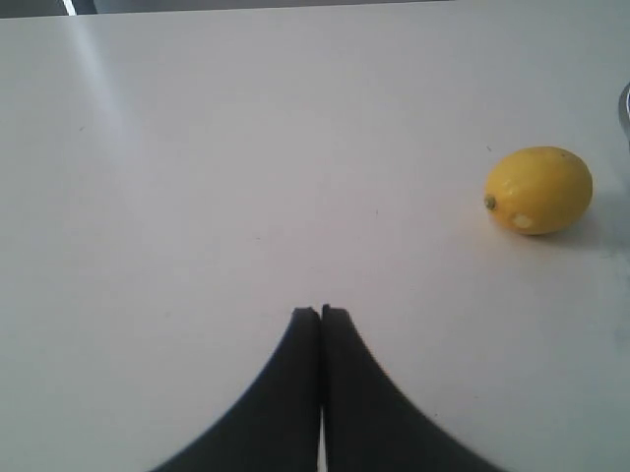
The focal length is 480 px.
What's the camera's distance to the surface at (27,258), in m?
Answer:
Approximately 0.322 m.
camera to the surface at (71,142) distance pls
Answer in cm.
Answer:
Approximately 42.7 cm.
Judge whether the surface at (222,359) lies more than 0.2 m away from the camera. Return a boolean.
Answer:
true
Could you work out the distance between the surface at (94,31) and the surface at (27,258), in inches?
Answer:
Roughly 16.3 in in a straight line.
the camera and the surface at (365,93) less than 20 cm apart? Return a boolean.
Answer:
false
